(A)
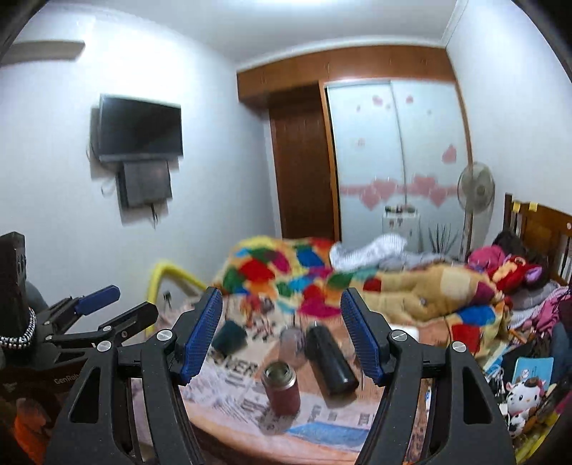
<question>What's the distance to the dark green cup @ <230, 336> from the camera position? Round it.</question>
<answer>20 inches</answer>
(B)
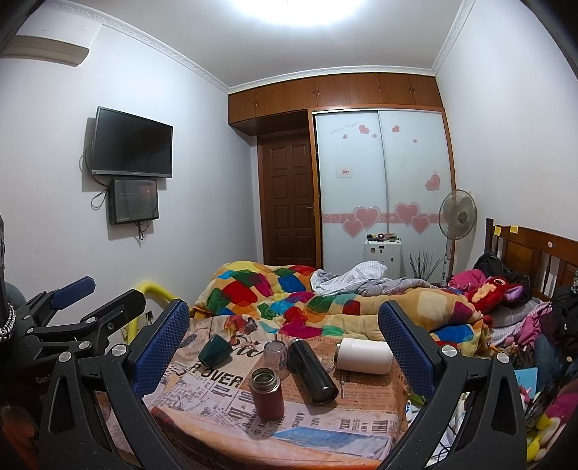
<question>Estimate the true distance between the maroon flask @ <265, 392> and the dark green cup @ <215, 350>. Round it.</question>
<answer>10 inches</answer>
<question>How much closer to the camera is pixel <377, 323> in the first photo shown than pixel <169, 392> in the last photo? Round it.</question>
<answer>13 inches</answer>
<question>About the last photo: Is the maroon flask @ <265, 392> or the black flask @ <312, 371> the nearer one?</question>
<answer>The maroon flask</answer>
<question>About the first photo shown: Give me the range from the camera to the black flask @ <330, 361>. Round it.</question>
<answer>15 inches</answer>
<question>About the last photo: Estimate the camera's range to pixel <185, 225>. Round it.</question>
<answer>73 inches</answer>
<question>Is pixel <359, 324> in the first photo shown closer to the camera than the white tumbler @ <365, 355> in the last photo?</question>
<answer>Yes</answer>
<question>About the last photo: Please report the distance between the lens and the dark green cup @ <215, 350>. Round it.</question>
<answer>21 inches</answer>
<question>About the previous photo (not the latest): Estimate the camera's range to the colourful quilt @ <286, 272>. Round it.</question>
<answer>44 inches</answer>
